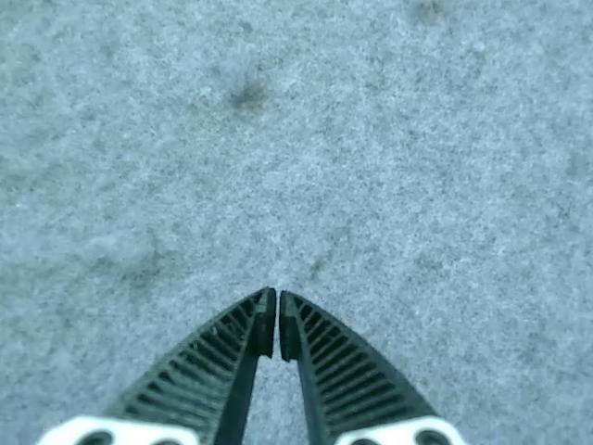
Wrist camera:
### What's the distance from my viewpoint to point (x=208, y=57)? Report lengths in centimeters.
Point (x=208, y=57) has a depth from the camera of 18.5 cm.

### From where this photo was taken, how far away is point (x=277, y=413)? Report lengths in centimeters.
From the viewpoint of this photo, point (x=277, y=413) is 14.1 cm away.

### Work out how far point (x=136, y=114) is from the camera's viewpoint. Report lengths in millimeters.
Point (x=136, y=114) appears at a camera distance of 174 mm.

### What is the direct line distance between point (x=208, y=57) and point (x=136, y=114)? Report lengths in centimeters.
Straight-line distance, point (x=208, y=57) to point (x=136, y=114): 4.1 cm.

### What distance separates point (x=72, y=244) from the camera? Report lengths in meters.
The distance from the camera to point (x=72, y=244) is 0.156 m.

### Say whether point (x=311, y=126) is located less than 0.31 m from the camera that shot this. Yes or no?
Yes.

